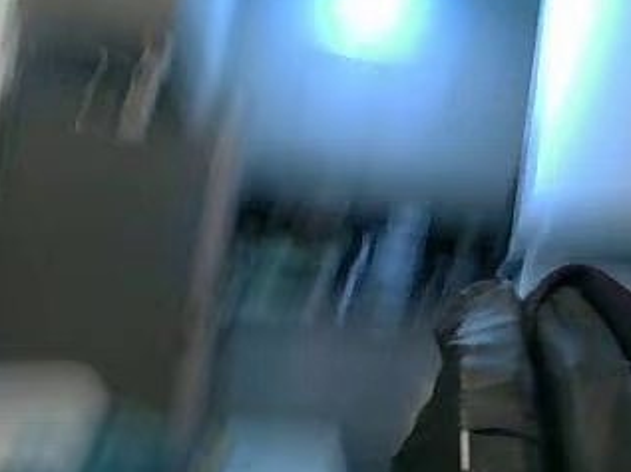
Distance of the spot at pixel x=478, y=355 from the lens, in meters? 0.081 meters
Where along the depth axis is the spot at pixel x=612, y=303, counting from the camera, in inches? 3.7 inches
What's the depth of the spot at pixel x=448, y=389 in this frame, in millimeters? 78 millimeters
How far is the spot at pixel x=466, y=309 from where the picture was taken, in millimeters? 95 millimeters
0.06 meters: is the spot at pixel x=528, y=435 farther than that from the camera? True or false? true
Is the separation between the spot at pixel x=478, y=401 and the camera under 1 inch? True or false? false
